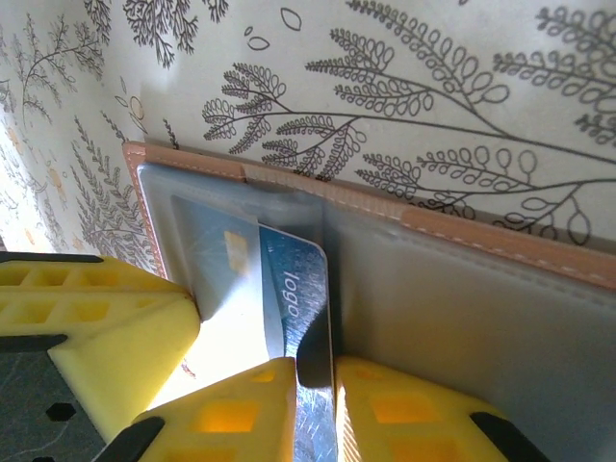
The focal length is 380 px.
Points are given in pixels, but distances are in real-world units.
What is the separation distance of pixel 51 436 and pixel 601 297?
119mm

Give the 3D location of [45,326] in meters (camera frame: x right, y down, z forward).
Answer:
(-0.065, 0.024, 0.091)

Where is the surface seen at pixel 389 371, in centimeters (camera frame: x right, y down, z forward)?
(1.7, 3.0, 8.0)

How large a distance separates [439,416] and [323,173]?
1.97 inches

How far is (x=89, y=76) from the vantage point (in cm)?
13.3

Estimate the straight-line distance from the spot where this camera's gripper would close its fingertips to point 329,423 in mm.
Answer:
14

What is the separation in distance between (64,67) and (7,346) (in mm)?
111

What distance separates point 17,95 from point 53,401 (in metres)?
0.180

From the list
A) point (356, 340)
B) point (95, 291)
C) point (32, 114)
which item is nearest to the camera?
point (356, 340)

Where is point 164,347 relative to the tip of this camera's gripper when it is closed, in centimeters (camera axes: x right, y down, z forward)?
(-4.4, -0.2, 1.5)

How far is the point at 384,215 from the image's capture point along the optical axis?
2.76 inches

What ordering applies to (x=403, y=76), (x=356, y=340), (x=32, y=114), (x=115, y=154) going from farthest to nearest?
(x=32, y=114), (x=115, y=154), (x=356, y=340), (x=403, y=76)

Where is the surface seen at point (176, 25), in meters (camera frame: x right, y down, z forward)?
(-0.033, -0.050, 0.091)

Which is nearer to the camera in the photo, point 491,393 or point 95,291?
point 491,393

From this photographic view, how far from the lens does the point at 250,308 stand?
0.330 feet

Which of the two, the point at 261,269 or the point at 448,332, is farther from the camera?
the point at 261,269

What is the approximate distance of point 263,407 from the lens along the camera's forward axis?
2.64 inches

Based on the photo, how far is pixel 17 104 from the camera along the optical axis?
202 millimetres

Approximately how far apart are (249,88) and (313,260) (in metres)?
0.041

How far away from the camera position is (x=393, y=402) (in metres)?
0.071

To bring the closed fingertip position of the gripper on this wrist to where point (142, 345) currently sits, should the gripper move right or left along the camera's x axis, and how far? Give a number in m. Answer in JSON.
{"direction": "left", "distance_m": 0.047}

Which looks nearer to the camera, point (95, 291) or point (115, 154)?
point (95, 291)

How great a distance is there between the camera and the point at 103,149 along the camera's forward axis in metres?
0.150

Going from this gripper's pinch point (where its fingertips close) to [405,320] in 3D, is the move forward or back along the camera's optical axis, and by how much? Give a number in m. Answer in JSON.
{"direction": "back", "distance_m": 0.020}

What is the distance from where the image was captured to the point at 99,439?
0.318 feet

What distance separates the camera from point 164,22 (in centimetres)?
9.4

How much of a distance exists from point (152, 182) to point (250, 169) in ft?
0.128
